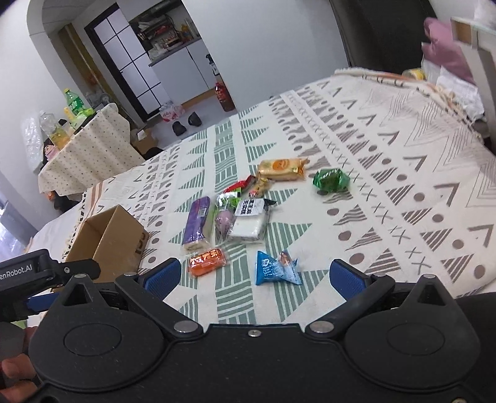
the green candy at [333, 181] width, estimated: 34 mm
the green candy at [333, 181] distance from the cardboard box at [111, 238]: 379 mm
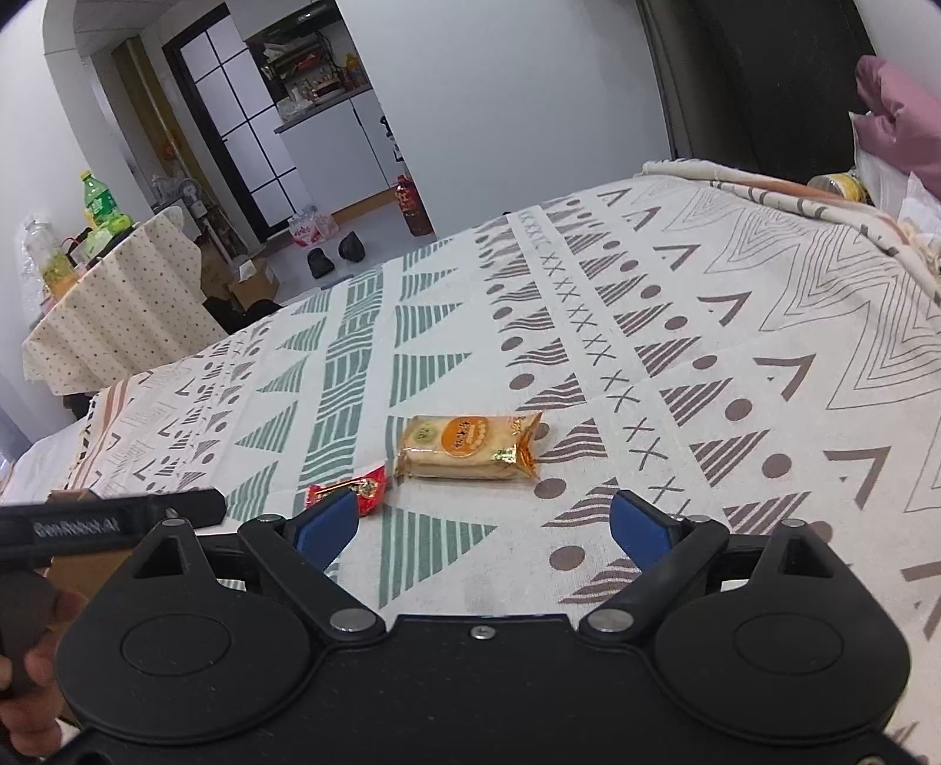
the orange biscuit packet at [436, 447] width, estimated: 39 mm
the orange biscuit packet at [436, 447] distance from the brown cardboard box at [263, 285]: 1987 mm
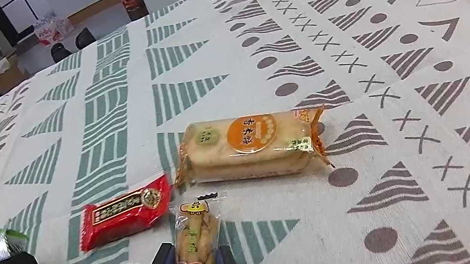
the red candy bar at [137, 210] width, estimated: 25 mm
